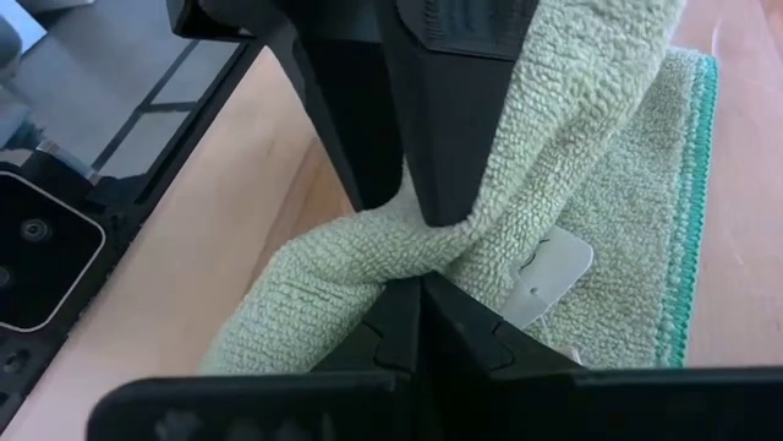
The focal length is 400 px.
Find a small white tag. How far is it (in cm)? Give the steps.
Location: (558, 263)
Edge pixels: (525, 265), (563, 295)
Size in pixels = sqrt((563 - 525)^2 + (295 - 265)^2) = 48 px
True size ≈ 1.2 cm
Depth = focal length * true size / size in pixels = 400 * 1.2 / 48 = 10.0 cm
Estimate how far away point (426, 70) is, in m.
0.070
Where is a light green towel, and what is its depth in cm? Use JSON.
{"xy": [575, 116], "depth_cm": 9.9}
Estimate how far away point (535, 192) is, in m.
0.104
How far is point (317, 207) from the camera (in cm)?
14.0
